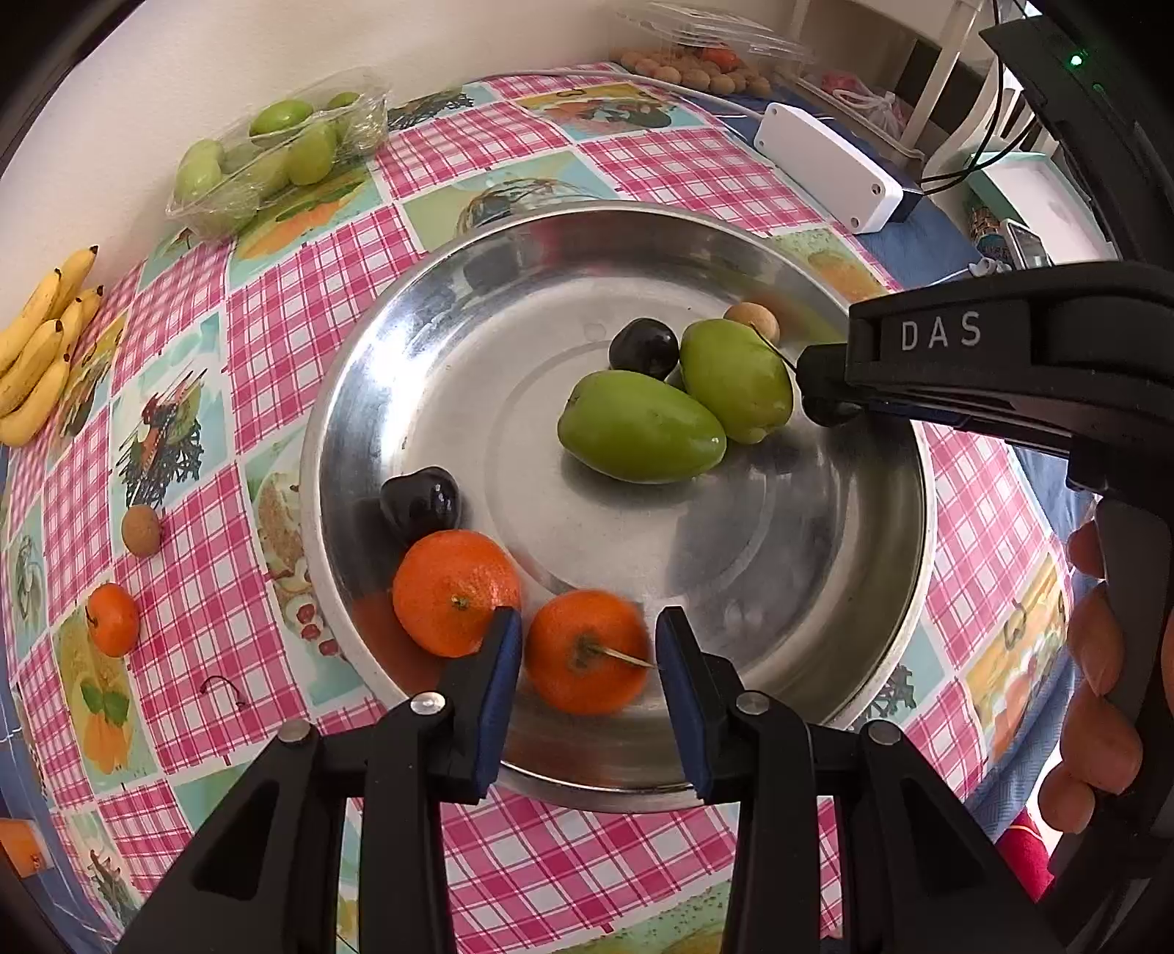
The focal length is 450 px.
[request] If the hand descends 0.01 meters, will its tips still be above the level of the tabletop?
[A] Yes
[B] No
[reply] [A] Yes
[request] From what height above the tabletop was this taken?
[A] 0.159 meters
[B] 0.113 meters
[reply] [A] 0.159 meters
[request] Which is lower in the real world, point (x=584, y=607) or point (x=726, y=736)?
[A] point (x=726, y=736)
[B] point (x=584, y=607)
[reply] [B] point (x=584, y=607)
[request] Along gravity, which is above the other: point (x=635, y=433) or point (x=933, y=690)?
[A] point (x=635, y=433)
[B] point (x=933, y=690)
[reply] [A] point (x=635, y=433)
